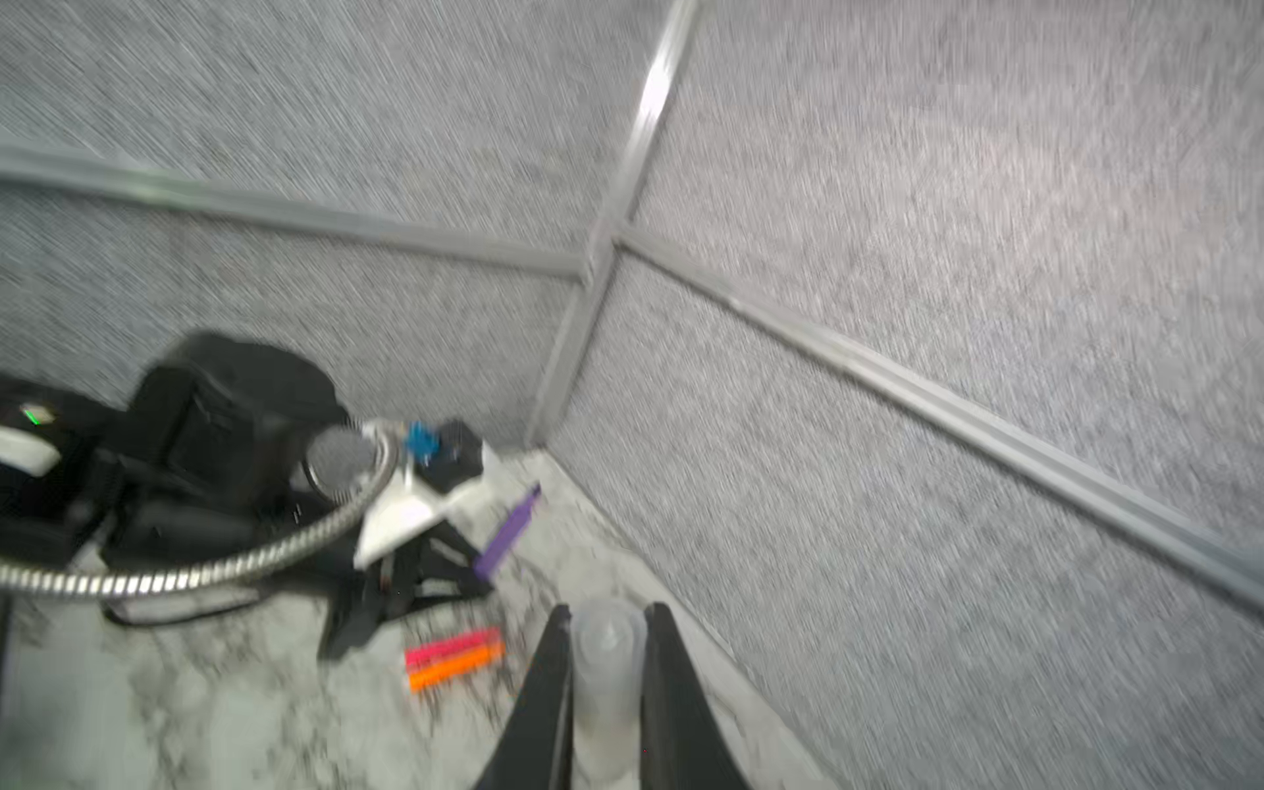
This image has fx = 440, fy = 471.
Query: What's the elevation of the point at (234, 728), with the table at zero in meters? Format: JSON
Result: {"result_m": 0.000}
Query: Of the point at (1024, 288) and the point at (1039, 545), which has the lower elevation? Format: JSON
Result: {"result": "point at (1039, 545)"}
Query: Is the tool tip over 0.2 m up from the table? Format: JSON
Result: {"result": true}
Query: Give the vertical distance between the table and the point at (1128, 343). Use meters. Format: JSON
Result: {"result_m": 0.591}
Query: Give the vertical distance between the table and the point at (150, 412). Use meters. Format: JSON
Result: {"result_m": 0.386}
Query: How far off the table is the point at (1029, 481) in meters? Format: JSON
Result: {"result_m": 0.436}
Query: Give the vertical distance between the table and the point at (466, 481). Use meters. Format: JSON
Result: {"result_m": 0.373}
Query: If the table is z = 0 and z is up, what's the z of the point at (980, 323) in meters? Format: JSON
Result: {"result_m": 0.557}
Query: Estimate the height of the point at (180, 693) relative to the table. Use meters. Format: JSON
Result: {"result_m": 0.000}
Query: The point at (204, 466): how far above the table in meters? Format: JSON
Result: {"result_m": 0.367}
